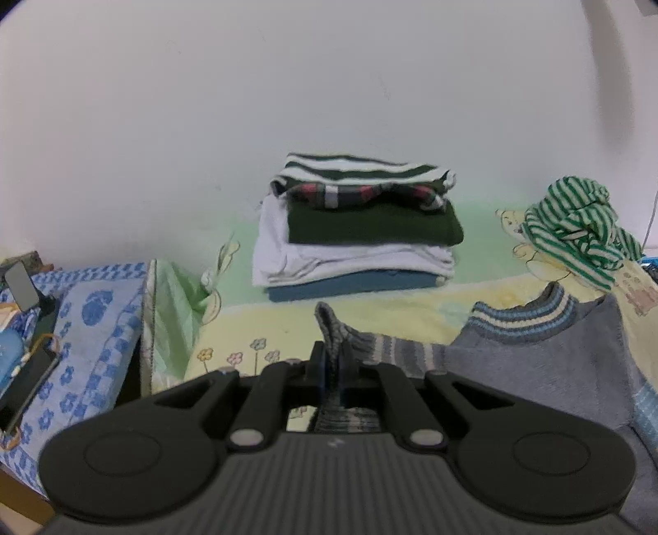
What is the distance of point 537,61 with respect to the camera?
0.400 m

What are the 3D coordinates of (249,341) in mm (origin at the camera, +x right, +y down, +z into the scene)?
(-100, 74, 325)

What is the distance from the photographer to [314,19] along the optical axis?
358mm

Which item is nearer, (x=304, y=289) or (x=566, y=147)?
(x=304, y=289)

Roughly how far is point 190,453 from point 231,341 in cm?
28.9

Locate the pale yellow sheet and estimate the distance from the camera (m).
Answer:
(263, 329), 0.339 m

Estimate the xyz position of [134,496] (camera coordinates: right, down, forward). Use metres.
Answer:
(-0.038, 0.041, 0.035)

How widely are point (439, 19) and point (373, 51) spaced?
0.140 m

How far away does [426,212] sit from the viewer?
34.2 cm

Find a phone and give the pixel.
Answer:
[20, 283]

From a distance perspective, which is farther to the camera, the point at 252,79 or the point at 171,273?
the point at 171,273

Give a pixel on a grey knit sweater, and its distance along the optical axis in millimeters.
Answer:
[534,362], 267 millimeters

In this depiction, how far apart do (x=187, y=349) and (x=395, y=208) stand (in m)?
0.389

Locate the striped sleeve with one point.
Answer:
(394, 350)

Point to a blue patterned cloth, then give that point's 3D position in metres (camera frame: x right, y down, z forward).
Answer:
[95,312], at (-0.390, 0.061, 0.372)

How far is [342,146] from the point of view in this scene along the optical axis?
49.8 centimetres

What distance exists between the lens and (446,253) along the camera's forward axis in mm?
368

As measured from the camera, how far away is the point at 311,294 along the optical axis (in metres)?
0.373

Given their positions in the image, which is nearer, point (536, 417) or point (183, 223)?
point (536, 417)

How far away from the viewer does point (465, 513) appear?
1.48 inches

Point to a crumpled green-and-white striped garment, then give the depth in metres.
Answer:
[576,230], 0.419 metres

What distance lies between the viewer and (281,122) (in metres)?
0.462

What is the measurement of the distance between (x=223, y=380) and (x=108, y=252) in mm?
676
